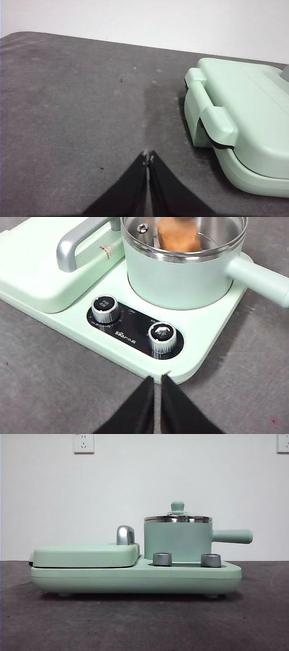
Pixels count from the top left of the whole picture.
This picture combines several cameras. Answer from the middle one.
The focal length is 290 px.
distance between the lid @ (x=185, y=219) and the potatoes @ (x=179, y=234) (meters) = 0.019
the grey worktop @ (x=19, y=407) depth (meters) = 0.370
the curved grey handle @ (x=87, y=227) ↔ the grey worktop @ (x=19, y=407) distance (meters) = 0.241
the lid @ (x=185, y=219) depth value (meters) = 0.349
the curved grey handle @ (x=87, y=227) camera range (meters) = 0.388
